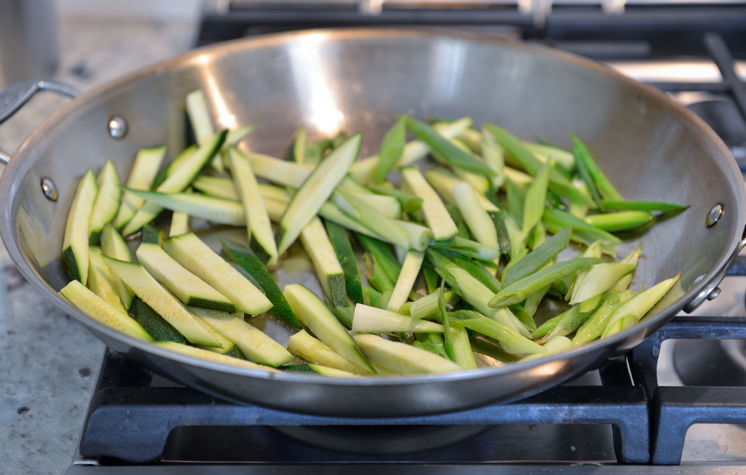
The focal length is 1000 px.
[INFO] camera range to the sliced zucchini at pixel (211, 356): 39.4 centimetres
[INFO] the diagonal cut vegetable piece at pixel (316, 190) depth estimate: 49.5 centimetres
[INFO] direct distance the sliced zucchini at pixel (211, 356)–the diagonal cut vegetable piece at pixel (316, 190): 12.8 centimetres
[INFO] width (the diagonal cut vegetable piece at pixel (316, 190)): 1.4 centimetres
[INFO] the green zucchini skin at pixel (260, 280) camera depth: 45.2 centimetres
